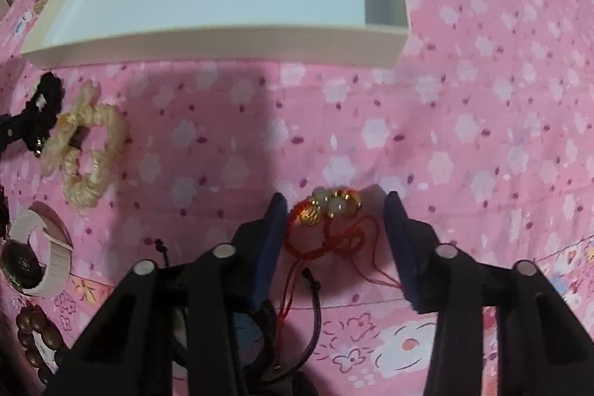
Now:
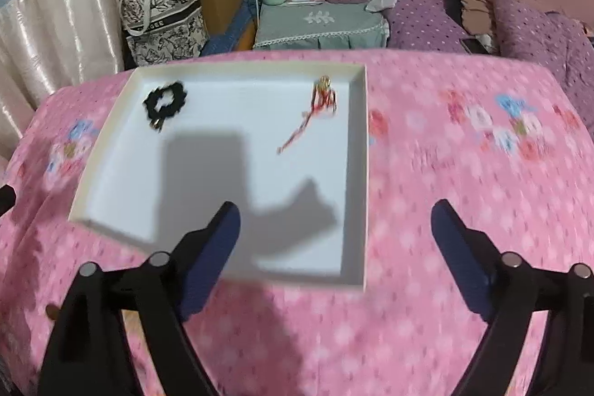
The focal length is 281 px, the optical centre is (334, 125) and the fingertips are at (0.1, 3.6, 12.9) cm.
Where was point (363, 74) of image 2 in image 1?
out of view
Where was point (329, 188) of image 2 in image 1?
out of view
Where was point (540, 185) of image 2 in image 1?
[575, 14]
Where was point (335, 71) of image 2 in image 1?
out of view
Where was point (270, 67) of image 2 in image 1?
out of view
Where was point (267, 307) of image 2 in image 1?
[254, 94]
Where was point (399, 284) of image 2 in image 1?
[447, 62]
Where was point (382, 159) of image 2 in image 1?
out of view
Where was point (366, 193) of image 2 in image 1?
out of view
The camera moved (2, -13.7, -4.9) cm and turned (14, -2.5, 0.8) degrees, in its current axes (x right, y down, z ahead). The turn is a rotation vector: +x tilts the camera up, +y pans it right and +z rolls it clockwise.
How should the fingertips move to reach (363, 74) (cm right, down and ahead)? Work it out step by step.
Same point in image 1: out of view, so can't triangulate
Estimated depth: about 31.1 cm
Right of the camera: about 3.4 cm
Down from the camera: about -5.8 cm
From the fingertips = (right, down, depth) - fingertips = (3.4, -5.8, 31.1) - (0.1, 3.6, 12.9) = (3.3, -9.4, 18.2) cm
If I closed now, would that point be between the fingertips? no
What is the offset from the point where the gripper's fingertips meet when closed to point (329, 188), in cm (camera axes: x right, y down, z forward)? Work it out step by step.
Same point in image 1: out of view, so can't triangulate
Estimated depth: about 26.5 cm
Right of the camera = (x - centre x) * depth / focal length = (329 - 334) * 26.5 / 281 = -0.5 cm
Down from the camera = (y - centre y) * depth / focal length = (188 - 125) * 26.5 / 281 = 5.9 cm
From the fingertips = (right, down, depth) - fingertips = (-0.5, 5.9, 26.5) - (0.1, 3.6, 12.9) = (-0.6, 2.3, 13.6) cm
If I closed now, would that point be between the fingertips? no
